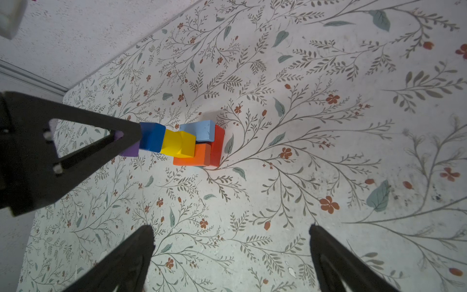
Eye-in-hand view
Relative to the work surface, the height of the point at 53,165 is 7 inches.
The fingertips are 6 inches off the work surface.
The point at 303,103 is 0 inches above the work surface.
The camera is 9 inches above the work surface.
